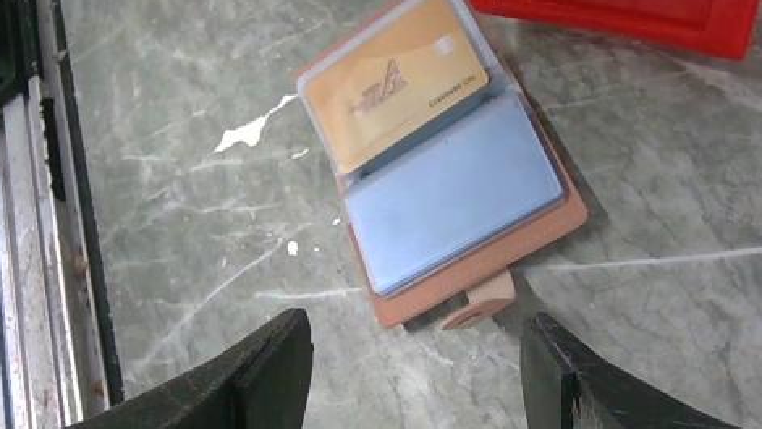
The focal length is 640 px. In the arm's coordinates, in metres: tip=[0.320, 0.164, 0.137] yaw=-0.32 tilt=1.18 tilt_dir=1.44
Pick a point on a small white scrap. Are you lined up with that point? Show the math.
Small white scrap: pixel (249, 133)
Where the gripper would land if lowered straight down: (562, 360)
Offset right in the picture ≈ -0.176 m
Offset up in the picture ≈ 0.134 m
Picture right, in the arm's axes = (cos(yaw), sin(yaw)) = (cos(-0.32), sin(-0.32)) = (0.949, -0.315)
Picture up, in the arm's axes = (-sin(yaw), cos(yaw)) = (0.315, 0.949)
Move = offset right × picture right + offset up × picture up = -0.176 × (0.949, -0.315) + 0.134 × (0.315, 0.949) = (-0.125, 0.183) m
Target = tip + move = (0.320, 0.164) + (-0.125, 0.183) = (0.195, 0.347) m
Length of the move = √((-0.125)² + 0.183²) = 0.222 m
Lined up (within 0.02 m)? 0.222 ≥ 0.02, so no
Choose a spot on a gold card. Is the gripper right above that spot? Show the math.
Gold card: pixel (414, 68)
Where the gripper would land if lowered straight down: (562, 360)
Offset right in the picture ≈ -0.060 m
Offset up in the picture ≈ 0.138 m
Picture right, in the arm's axes = (cos(yaw), sin(yaw)) = (cos(-0.32), sin(-0.32)) = (0.949, -0.315)
Picture up, in the arm's axes = (-sin(yaw), cos(yaw)) = (0.315, 0.949)
Move = offset right × picture right + offset up × picture up = -0.060 × (0.949, -0.315) + 0.138 × (0.315, 0.949) = (-0.013, 0.150) m
Target = tip + move = (0.320, 0.164) + (-0.013, 0.150) = (0.307, 0.314) m
Length of the move = √((-0.013)² + 0.150²) = 0.151 m
Lined up (within 0.02 m)? 0.151 ≥ 0.02, so no
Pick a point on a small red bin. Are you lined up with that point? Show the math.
Small red bin: pixel (702, 12)
Where the gripper would land if lowered straight down: (562, 360)
Offset right in the picture ≈ 0.068 m
Offset up in the picture ≈ 0.120 m
Picture right, in the arm's axes = (cos(yaw), sin(yaw)) = (cos(-0.32), sin(-0.32)) = (0.949, -0.315)
Picture up, in the arm's axes = (-sin(yaw), cos(yaw)) = (0.315, 0.949)
Move = offset right × picture right + offset up × picture up = 0.068 × (0.949, -0.315) + 0.120 × (0.315, 0.949) = (0.102, 0.092) m
Target = tip + move = (0.320, 0.164) + (0.102, 0.092) = (0.422, 0.256) m
Length of the move = √(0.102² + 0.092²) = 0.137 m
Lined up (within 0.02 m)? 0.137 ≥ 0.02, so no
